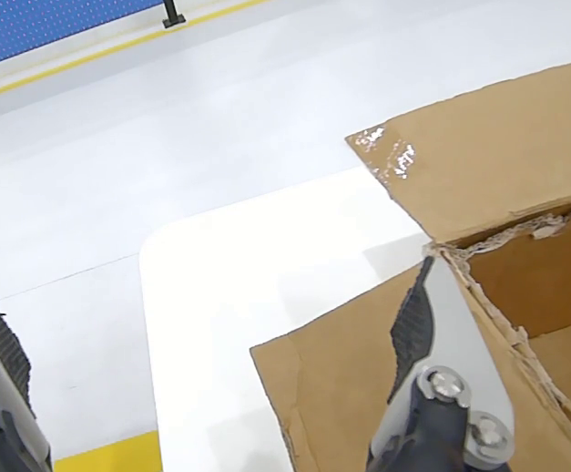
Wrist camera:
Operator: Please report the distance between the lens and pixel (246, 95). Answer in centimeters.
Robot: 196.9 cm
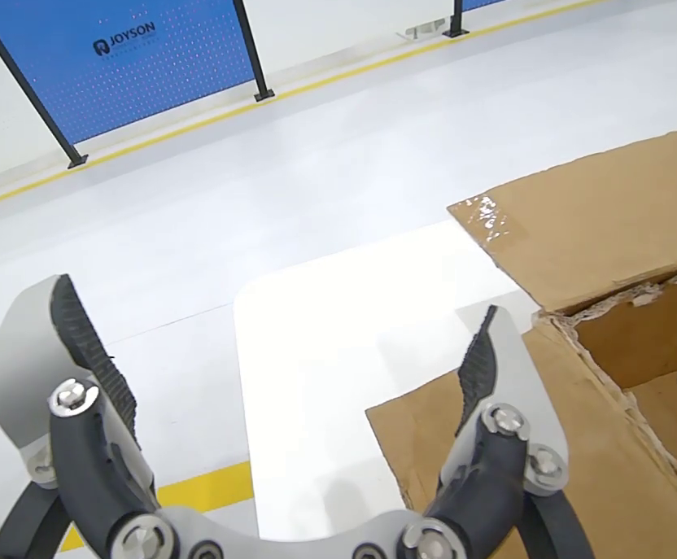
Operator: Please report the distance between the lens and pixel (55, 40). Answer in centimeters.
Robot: 204.5 cm
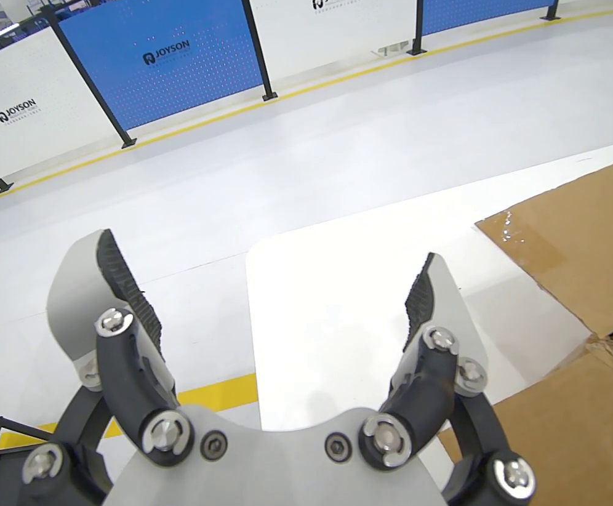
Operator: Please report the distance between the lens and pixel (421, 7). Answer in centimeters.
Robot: 241.5 cm
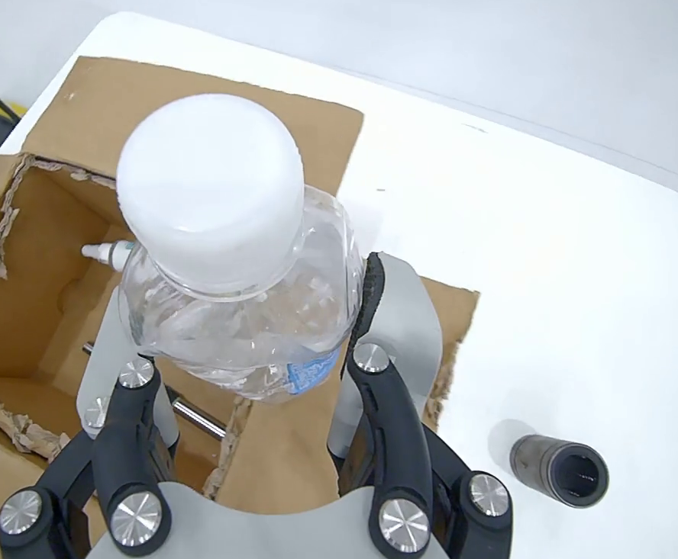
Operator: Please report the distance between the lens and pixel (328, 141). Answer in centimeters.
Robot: 30.0 cm
